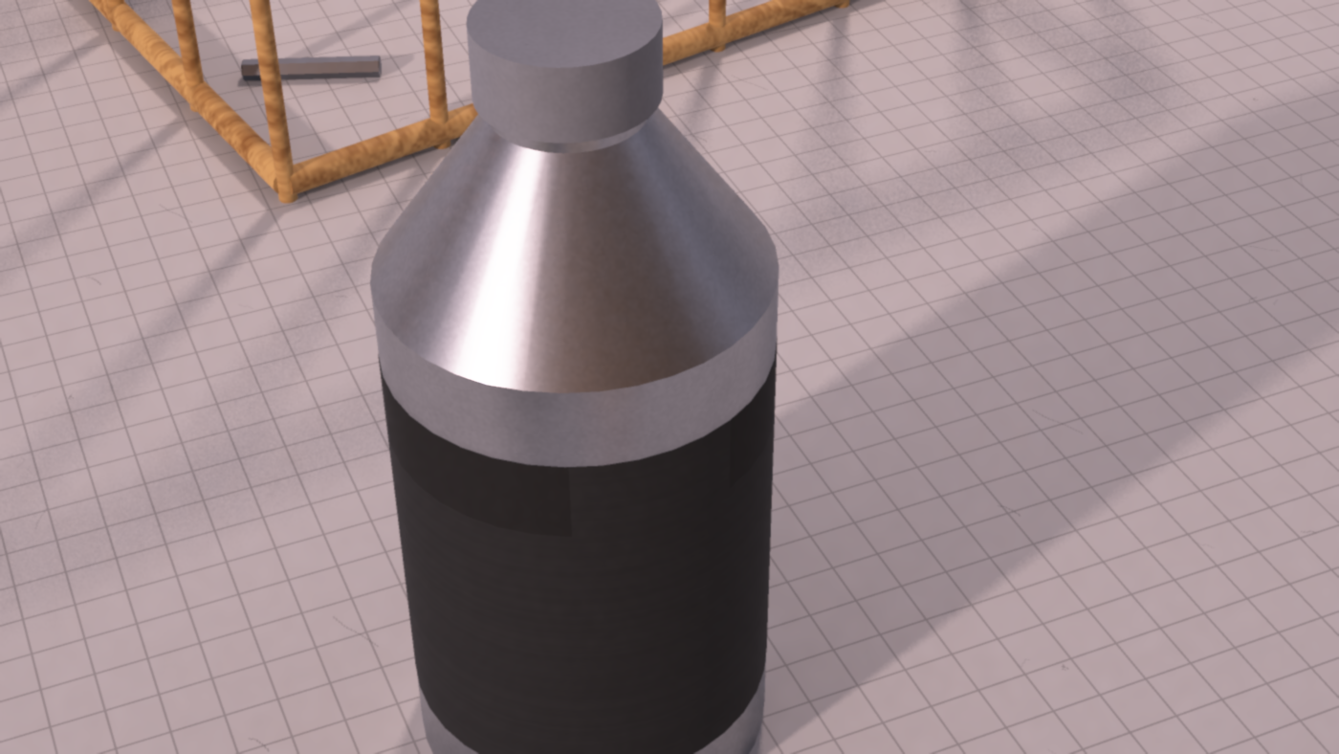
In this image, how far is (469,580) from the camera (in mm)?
346

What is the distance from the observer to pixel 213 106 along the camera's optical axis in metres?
0.57

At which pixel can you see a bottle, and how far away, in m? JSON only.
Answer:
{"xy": [581, 406], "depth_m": 0.315}

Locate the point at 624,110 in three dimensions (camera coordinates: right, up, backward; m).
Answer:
(-0.007, 0.040, -0.308)

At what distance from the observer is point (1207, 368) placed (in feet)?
1.60

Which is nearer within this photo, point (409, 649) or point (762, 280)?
point (762, 280)

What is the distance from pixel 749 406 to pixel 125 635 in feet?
0.52

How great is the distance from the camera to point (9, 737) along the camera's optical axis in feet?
1.31

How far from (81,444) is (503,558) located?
0.554 feet

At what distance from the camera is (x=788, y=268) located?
0.52 metres

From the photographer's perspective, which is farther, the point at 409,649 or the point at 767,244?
the point at 409,649

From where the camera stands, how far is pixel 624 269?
1.029 ft

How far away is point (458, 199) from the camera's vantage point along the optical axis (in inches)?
12.58

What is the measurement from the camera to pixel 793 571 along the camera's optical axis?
433 millimetres

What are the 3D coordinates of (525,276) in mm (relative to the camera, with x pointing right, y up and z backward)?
(-22, 16, -313)

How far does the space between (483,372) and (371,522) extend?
0.14 m

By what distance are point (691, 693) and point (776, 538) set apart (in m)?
0.08

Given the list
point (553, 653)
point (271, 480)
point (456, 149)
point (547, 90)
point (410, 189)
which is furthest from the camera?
point (410, 189)
